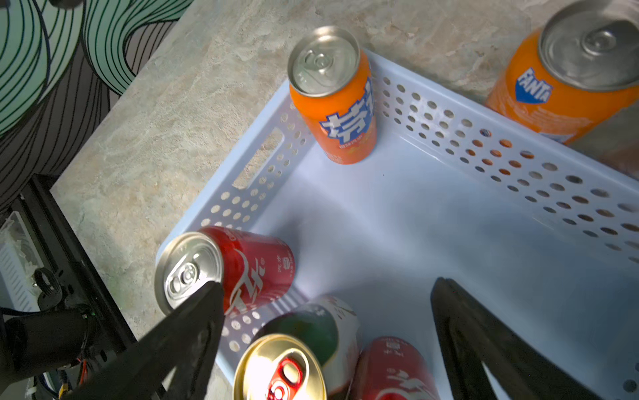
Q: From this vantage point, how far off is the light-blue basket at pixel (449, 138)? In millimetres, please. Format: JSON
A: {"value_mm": 200}
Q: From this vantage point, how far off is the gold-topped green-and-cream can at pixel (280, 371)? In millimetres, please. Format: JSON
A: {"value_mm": 116}
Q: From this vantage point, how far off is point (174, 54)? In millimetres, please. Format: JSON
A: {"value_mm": 419}
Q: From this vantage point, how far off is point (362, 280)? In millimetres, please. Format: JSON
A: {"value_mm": 220}
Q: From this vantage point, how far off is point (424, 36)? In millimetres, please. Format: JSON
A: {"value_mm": 289}
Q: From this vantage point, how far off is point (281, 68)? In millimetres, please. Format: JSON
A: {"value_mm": 337}
